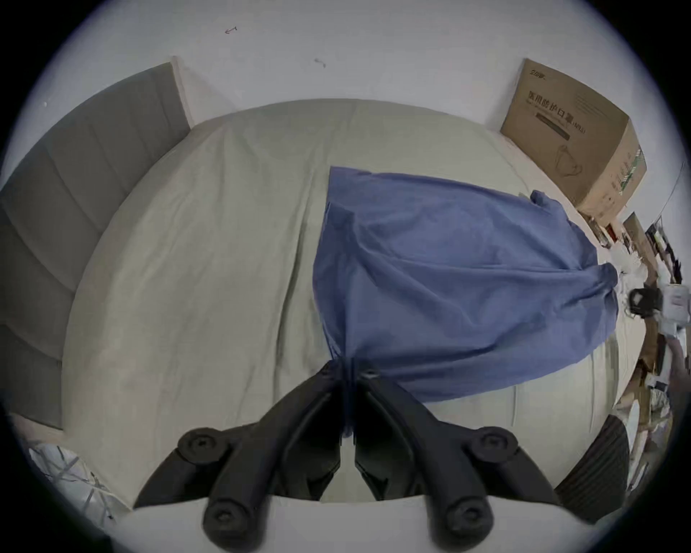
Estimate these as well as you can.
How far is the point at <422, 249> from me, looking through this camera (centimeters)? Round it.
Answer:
It's roughly 22 centimeters from the lens.
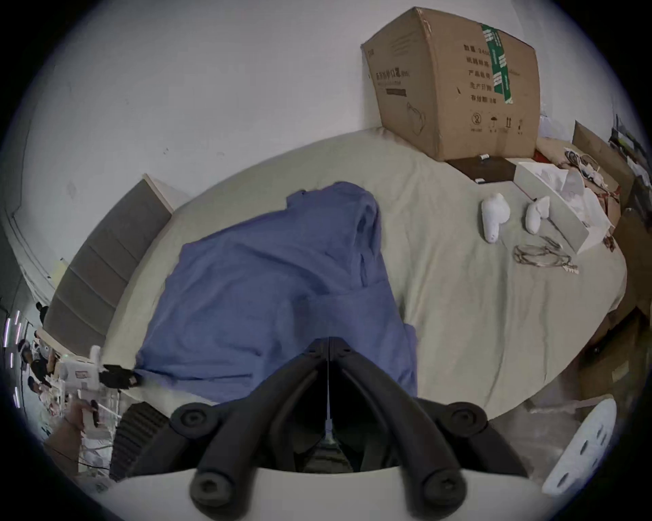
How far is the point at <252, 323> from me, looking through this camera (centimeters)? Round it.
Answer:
It's roughly 29 centimeters from the lens.
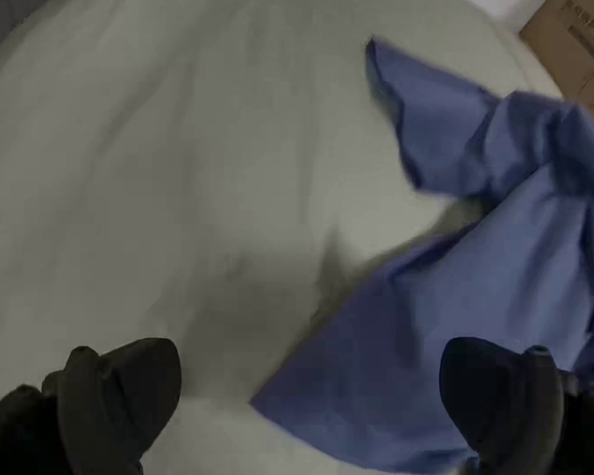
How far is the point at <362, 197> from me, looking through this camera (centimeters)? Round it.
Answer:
It's roughly 14 centimeters from the lens.
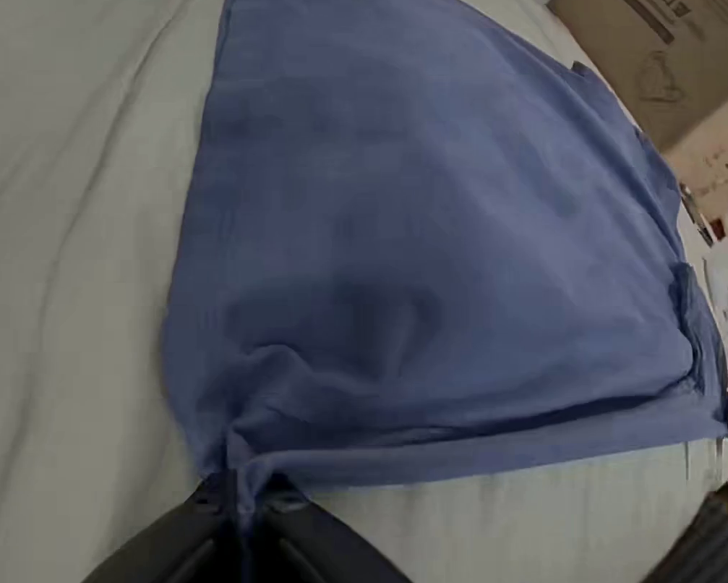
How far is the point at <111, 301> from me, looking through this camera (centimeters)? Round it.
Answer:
It's roughly 12 centimeters from the lens.
